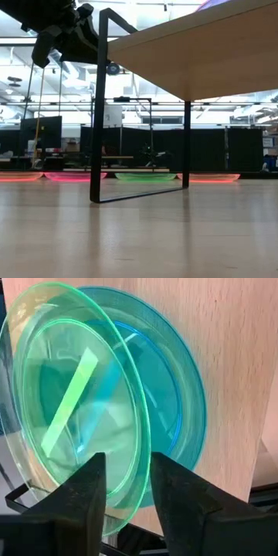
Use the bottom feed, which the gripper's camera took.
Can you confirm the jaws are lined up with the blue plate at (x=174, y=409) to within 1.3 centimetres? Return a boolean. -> false
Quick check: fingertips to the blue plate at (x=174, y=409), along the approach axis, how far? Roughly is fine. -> around 5 centimetres
